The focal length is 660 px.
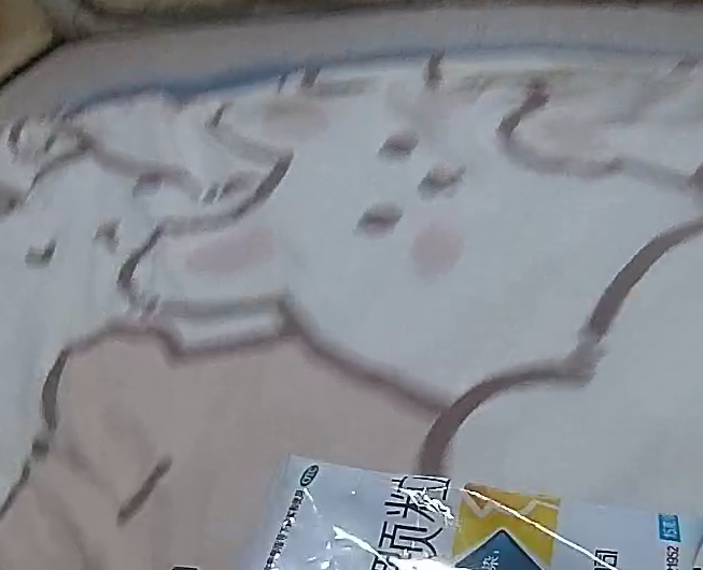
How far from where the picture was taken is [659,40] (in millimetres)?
608

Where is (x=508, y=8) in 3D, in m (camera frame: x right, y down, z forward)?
(0.179, -0.345, 0.749)

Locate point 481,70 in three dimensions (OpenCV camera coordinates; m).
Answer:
(0.096, -0.170, 0.492)

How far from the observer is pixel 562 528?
10.2 cm

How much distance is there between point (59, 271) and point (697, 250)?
0.41 m

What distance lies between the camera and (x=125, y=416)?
31.3cm

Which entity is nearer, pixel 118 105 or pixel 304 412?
pixel 304 412

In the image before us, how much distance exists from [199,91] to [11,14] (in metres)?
0.73

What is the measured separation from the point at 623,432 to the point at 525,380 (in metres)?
0.05

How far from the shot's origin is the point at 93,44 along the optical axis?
0.95 m

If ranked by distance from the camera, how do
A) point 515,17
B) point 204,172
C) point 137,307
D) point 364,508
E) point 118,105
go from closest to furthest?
1. point 364,508
2. point 137,307
3. point 204,172
4. point 118,105
5. point 515,17

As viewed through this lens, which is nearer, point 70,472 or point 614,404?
point 614,404

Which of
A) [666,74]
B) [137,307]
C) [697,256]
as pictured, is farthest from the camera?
[666,74]

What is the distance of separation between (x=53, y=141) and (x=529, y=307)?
0.48m

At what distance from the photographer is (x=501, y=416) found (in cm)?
26.3

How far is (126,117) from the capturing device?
0.57 meters

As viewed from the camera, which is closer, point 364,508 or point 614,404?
point 364,508

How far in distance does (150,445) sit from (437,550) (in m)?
0.22

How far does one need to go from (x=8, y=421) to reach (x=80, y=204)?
0.23 metres

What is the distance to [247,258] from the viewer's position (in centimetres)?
39.7

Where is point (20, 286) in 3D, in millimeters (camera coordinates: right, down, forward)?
(-237, -7, 436)

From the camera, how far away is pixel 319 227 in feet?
1.33

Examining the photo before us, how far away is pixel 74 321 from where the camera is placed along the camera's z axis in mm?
391
